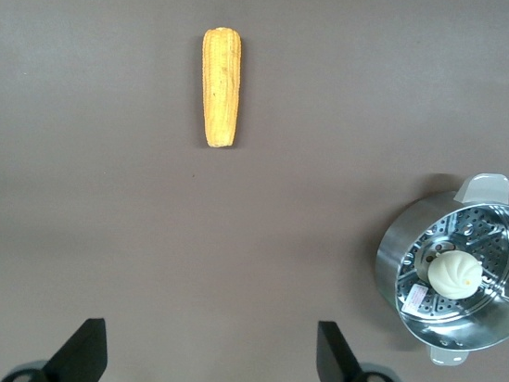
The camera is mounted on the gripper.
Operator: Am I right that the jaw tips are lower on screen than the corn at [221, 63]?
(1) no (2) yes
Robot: (2)
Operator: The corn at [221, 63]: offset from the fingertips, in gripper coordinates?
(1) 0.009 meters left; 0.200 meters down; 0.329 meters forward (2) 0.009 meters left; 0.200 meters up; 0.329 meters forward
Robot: (2)
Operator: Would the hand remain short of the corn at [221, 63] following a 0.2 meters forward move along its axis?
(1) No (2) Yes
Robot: (2)
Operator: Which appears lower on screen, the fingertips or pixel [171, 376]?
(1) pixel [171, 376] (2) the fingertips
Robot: (1)
